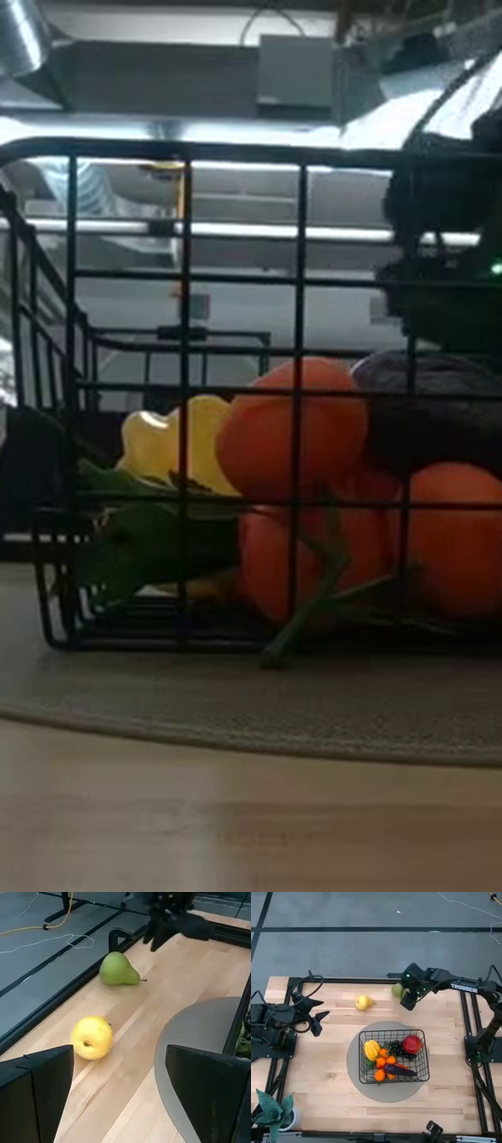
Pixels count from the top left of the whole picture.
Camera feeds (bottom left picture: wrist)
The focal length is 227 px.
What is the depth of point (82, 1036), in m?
0.41
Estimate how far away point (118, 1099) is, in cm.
37.9
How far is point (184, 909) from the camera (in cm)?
36.8
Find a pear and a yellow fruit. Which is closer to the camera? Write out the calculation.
Pear: pixel (118, 969), depth ≈ 55.7 cm
Yellow fruit: pixel (91, 1037), depth ≈ 40.4 cm
Compare the depths: 40.4 < 55.7
Closer to the camera: yellow fruit
